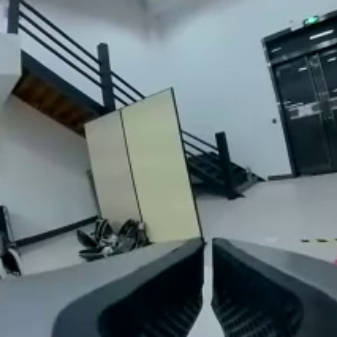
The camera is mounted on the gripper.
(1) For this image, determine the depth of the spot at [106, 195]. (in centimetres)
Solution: The range from the camera to the spot at [106, 195] is 358.2 cm.
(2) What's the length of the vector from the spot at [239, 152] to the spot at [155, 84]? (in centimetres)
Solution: The distance separating the spot at [239, 152] and the spot at [155, 84] is roughly 288.9 cm.
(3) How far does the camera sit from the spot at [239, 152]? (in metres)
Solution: The z-distance from the camera to the spot at [239, 152] is 5.575 m.
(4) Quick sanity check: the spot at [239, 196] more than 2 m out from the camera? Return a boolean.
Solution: True
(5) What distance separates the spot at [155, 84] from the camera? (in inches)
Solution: The camera sees the spot at [155, 84] at a depth of 244.1 in.
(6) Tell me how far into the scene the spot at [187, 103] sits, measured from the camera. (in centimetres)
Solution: The estimated depth of the spot at [187, 103] from the camera is 623.7 cm.
